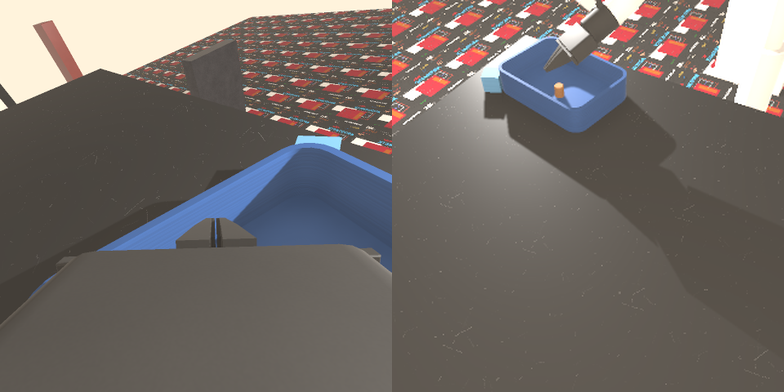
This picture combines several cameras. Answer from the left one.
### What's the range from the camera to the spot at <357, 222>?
7.7 inches

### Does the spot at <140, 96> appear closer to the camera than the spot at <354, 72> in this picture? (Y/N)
Y

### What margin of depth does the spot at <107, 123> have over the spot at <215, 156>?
7.4 inches

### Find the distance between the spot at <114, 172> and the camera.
14.6 inches

